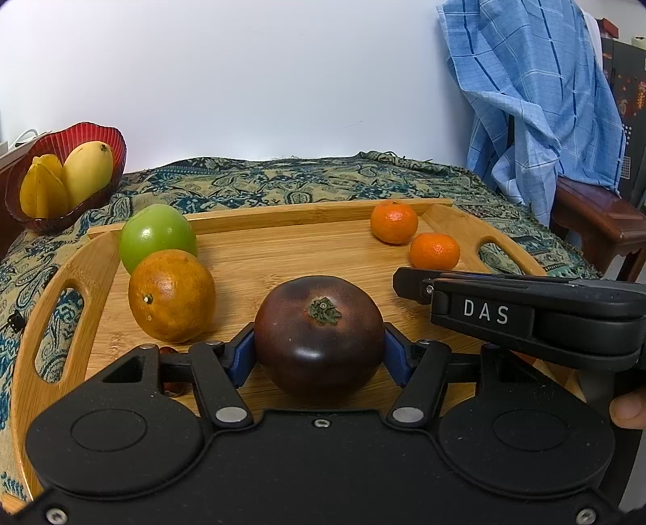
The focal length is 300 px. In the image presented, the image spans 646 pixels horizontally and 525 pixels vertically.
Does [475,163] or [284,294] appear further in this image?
[475,163]

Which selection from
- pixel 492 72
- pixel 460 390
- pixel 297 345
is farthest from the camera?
pixel 492 72

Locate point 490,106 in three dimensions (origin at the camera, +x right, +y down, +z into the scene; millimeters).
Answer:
(404, -354, 575)

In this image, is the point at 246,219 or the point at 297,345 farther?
the point at 246,219

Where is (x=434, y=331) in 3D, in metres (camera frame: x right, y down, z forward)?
(0.075, 0.051, 0.186)

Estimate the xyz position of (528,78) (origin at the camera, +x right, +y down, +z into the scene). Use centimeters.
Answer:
(43.6, -37.1, 43.8)

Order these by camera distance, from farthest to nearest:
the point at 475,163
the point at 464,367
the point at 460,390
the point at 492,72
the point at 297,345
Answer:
the point at 475,163 → the point at 492,72 → the point at 460,390 → the point at 297,345 → the point at 464,367

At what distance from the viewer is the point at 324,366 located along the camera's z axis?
0.11 meters

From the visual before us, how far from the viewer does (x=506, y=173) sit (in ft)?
1.84

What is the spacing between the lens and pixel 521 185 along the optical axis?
1.668ft

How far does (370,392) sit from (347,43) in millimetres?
620

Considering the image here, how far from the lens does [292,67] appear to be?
51.4 centimetres

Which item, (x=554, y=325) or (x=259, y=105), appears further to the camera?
(x=259, y=105)

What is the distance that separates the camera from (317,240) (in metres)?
0.26

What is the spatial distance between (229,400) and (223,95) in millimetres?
589

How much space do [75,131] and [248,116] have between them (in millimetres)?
345

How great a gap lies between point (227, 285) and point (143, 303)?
7.6 centimetres

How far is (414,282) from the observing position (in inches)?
6.77

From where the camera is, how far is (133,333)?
16.5 centimetres

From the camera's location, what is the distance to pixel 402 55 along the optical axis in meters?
0.54

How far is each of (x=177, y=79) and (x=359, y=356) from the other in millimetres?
593

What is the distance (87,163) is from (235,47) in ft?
1.17

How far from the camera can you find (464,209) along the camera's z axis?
1.228 ft
